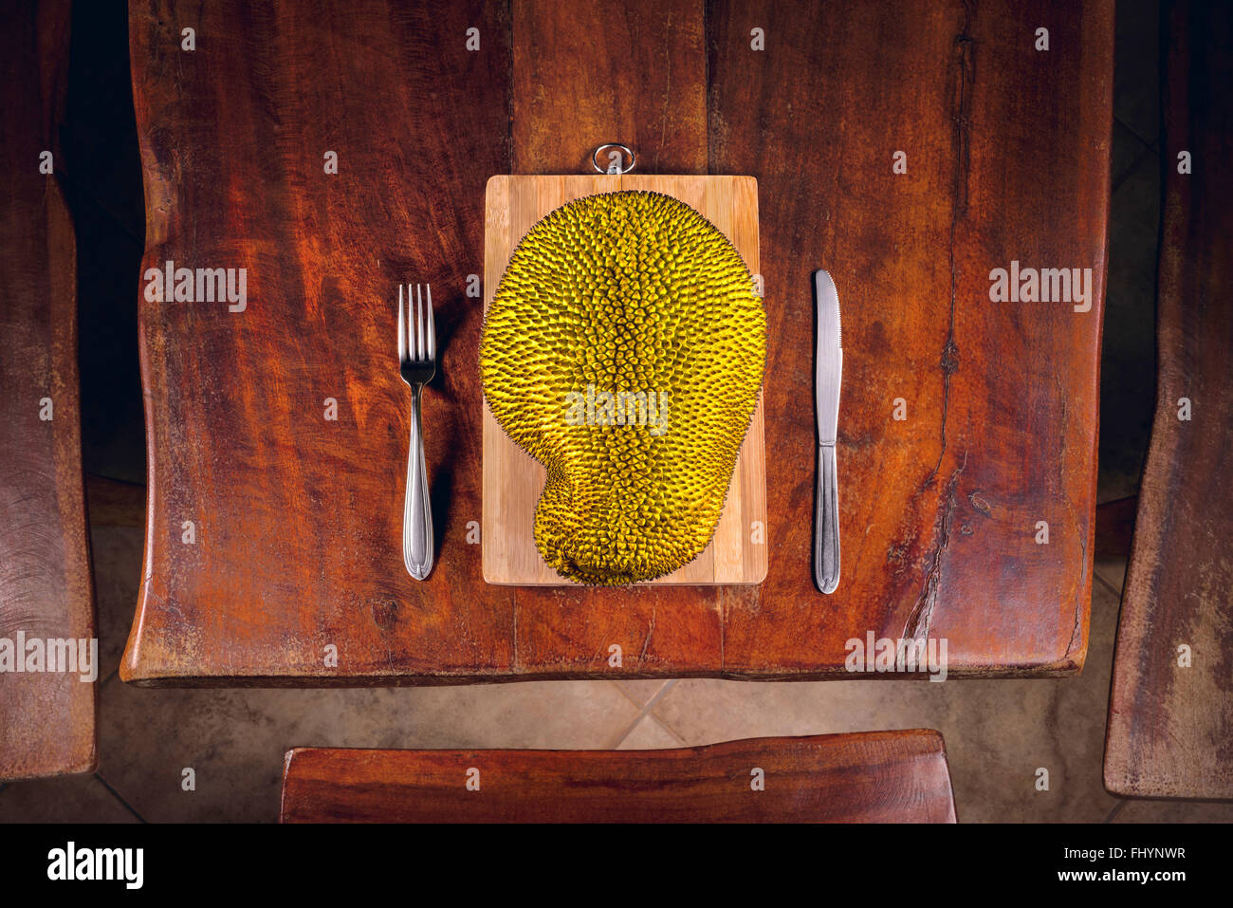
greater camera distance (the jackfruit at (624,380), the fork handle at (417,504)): fork handle
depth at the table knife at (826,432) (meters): 0.678
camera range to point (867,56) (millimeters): 700
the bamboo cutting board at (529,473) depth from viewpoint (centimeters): 65.9
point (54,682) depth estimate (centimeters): 68.8
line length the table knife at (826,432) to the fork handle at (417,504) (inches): 11.7
